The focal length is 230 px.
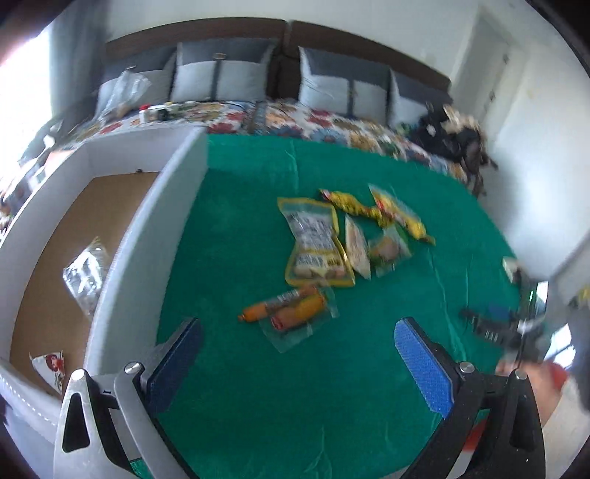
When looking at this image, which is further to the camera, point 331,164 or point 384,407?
point 331,164

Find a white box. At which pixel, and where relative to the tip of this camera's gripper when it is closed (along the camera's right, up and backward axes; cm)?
(148, 236), offset (-14.9, 5.2, -6.0)

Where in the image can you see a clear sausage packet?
(295, 313)

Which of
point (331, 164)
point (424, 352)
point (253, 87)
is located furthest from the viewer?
point (253, 87)

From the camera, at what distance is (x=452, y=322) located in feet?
0.93

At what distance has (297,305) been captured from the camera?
24.7 centimetres

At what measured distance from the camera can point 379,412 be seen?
0.19 meters

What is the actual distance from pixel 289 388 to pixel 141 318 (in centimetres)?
16.2

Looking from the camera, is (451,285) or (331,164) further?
(331,164)

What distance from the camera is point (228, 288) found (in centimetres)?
26.3

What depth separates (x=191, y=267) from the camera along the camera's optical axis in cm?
27.2

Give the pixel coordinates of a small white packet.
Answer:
(50, 369)

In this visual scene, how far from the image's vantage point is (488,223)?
0.54 meters

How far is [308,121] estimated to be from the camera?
3.009ft

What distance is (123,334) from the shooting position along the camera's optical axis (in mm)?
136

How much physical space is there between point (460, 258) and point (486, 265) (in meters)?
0.10

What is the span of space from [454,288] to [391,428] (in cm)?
26.3

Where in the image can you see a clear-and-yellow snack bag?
[87, 275]

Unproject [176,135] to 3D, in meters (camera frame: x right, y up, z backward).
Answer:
(-0.226, 0.218, -0.336)

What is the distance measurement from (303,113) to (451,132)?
0.94 metres

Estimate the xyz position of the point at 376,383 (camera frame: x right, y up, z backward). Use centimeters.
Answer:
(8.9, -14.7, -21.6)
